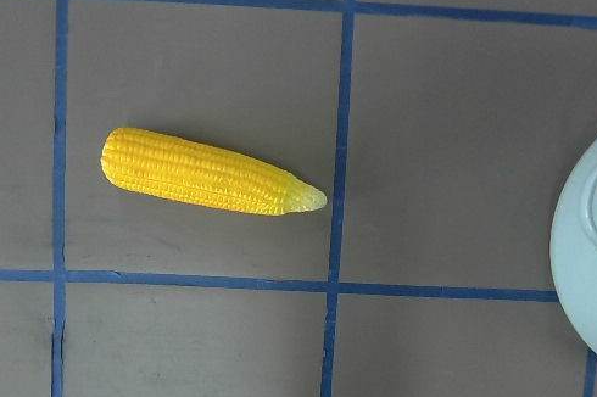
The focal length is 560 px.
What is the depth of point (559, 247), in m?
0.45
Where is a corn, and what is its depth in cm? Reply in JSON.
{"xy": [167, 167], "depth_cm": 44.1}
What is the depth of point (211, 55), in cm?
47.9
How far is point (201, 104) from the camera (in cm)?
48.3
